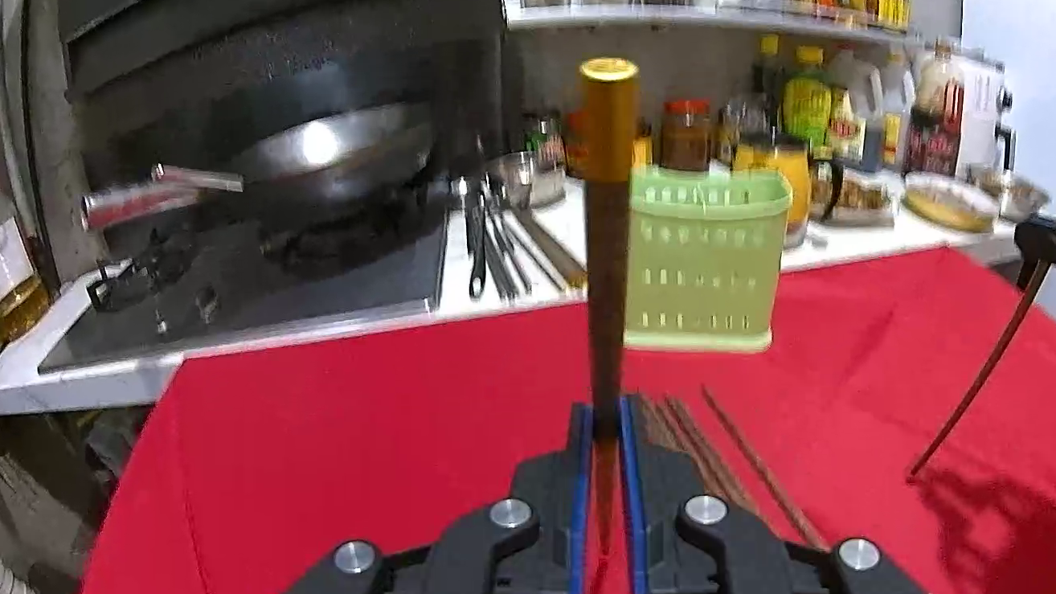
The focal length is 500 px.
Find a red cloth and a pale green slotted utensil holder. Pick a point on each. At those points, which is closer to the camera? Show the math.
Red cloth: pixel (246, 440), depth ~ 31.8 cm
Pale green slotted utensil holder: pixel (706, 240), depth ~ 37.1 cm
Depths: 31.8 < 37.1
Closer: red cloth
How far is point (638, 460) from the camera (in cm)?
9.6
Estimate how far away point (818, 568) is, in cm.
6.9
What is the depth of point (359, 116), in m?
0.688
